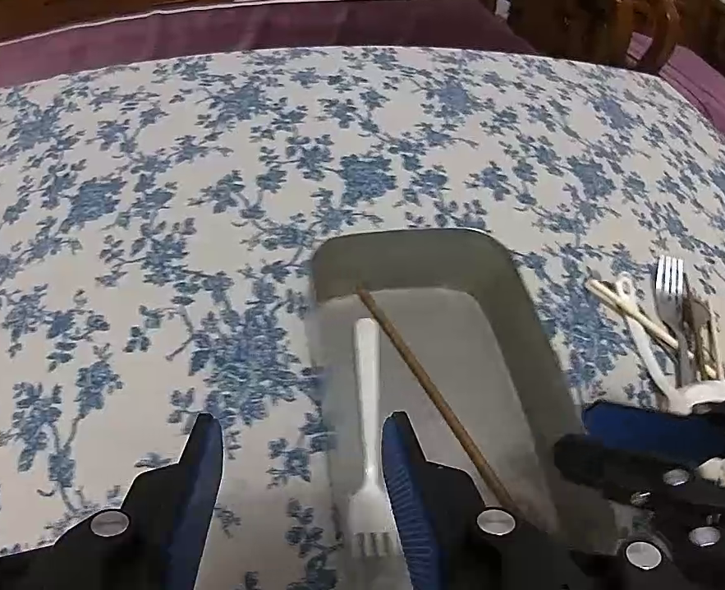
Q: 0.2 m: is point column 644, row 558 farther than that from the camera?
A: No
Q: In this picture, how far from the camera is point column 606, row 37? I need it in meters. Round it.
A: 0.72
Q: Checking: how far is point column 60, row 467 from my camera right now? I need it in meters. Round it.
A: 0.23
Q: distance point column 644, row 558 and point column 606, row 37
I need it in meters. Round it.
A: 0.90
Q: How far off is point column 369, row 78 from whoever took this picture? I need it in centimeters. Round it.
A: 54
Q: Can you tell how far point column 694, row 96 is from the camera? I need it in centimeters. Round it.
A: 89
